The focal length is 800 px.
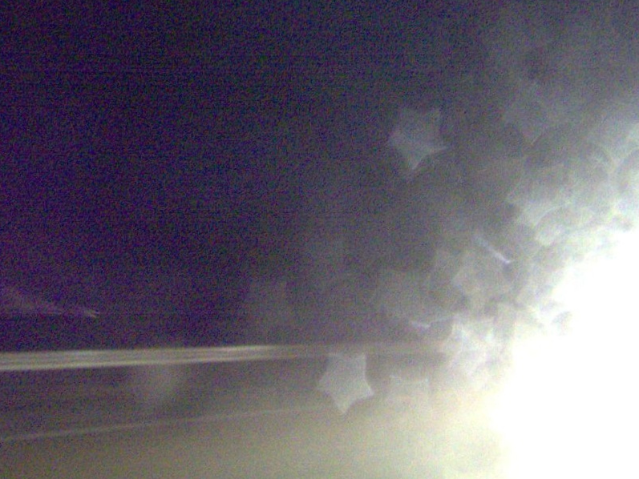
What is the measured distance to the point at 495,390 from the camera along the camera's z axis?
15.2 meters

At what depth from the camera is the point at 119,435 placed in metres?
9.31

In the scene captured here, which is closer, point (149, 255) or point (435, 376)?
point (435, 376)

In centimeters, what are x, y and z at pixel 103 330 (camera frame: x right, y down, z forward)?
(-596, 240, 2144)

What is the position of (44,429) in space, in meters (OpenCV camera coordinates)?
(-3.36, 2.23, 9.39)

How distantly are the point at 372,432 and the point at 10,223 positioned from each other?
562 inches

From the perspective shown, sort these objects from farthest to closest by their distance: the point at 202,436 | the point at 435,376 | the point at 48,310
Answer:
the point at 48,310
the point at 435,376
the point at 202,436

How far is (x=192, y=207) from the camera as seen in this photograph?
99.0 feet

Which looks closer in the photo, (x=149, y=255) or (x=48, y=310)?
(x=48, y=310)

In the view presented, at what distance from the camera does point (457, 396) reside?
1378 centimetres

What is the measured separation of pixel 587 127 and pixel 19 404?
37.8 feet

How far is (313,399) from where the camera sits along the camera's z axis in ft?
43.1

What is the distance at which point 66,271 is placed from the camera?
2540 centimetres

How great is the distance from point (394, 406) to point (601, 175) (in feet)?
33.8

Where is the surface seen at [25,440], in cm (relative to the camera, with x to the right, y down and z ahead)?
(-332, 218, 863)

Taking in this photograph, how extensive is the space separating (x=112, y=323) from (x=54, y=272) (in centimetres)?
319

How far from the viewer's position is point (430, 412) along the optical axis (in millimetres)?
11670

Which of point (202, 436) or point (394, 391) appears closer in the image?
point (202, 436)

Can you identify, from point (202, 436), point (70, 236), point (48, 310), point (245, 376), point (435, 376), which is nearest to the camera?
point (202, 436)

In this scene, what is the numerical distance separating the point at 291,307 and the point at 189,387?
15.3 m

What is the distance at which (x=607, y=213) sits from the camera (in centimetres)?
291

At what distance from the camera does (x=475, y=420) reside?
10.9 m

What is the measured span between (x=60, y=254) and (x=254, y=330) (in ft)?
21.4
